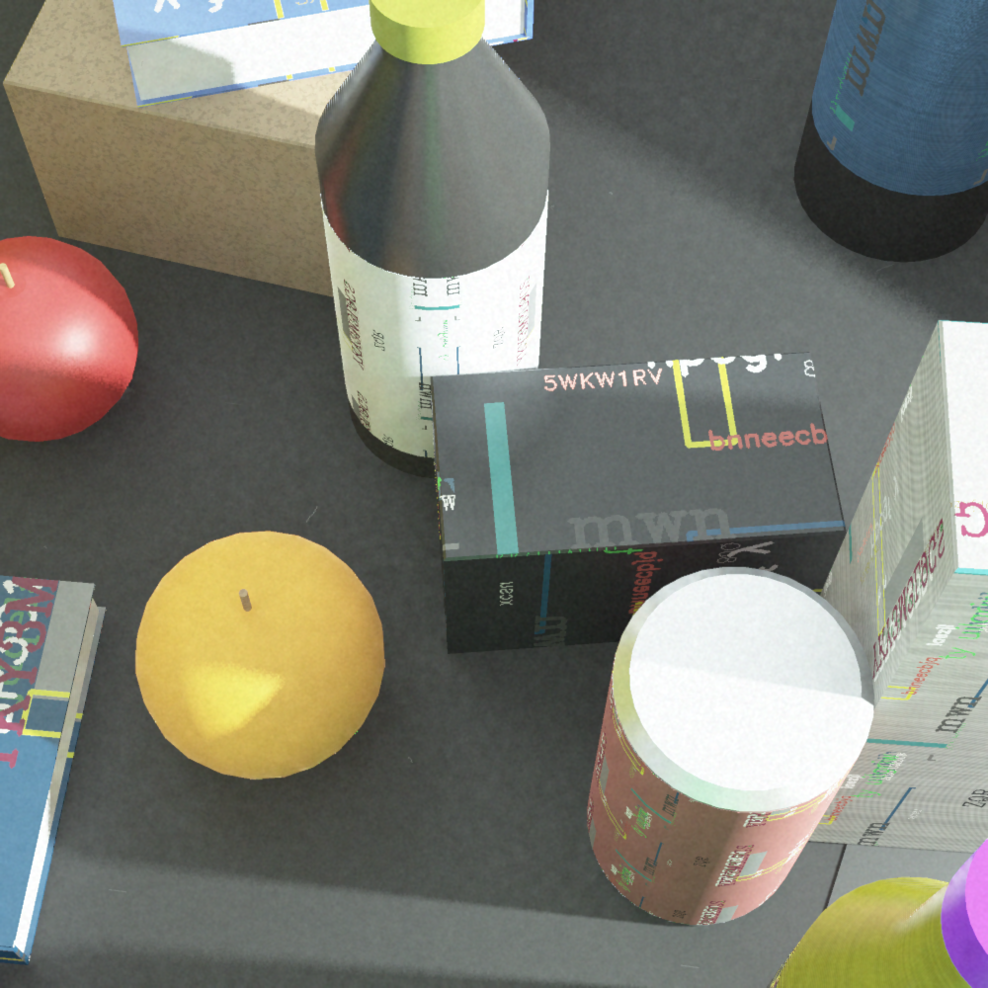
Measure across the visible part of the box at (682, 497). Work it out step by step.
True size ~ 12.0 cm
Endpoints: (438, 515), (836, 486)
Size in the image = sqrt((836 - 438)**2 + (515 - 486)**2) = 399 px
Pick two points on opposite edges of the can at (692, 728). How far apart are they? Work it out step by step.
True size ~ 6.4 cm
Endpoints: (611, 679), (825, 808)
Size in the image = sqrt((825 - 611)**2 + (808 - 679)**2) = 250 px
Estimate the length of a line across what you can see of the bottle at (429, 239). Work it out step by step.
True size ~ 6.4 cm
Endpoints: (326, 239), (544, 239)
Size in the image = 544 - 326 = 218 px
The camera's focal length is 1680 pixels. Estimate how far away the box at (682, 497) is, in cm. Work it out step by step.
Distance from the camera = focal length * true size / size in the image = 1680 * 12.0 / 399 = 50.5 cm
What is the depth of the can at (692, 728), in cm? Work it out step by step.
Distance from the camera = focal length * true size / size in the image = 1680 * 6.4 / 250 = 43.0 cm
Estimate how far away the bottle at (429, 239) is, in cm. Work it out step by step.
Distance from the camera = focal length * true size / size in the image = 1680 * 6.4 / 218 = 49.3 cm
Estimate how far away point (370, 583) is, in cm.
56.6
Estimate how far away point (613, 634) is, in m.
0.55
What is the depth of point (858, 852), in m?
0.52
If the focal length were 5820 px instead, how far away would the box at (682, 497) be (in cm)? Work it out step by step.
Distance from the camera = focal length * true size / size in the image = 5820 * 12.0 / 399 = 175.0 cm
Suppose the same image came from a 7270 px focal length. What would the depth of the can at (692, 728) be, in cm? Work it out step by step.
Distance from the camera = focal length * true size / size in the image = 7270 * 6.4 / 250 = 186.1 cm
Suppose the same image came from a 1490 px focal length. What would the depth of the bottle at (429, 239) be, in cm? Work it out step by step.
Distance from the camera = focal length * true size / size in the image = 1490 * 6.4 / 218 = 43.7 cm
